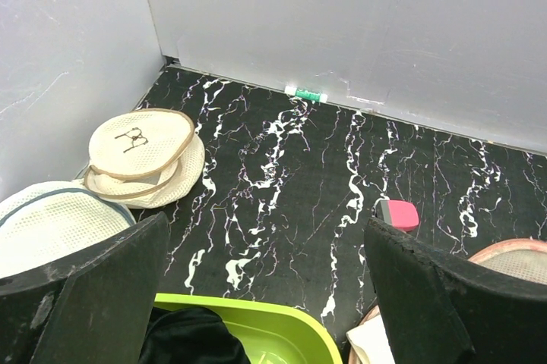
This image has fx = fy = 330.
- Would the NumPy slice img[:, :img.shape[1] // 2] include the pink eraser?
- No.
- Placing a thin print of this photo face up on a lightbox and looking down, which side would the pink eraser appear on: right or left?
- Right.
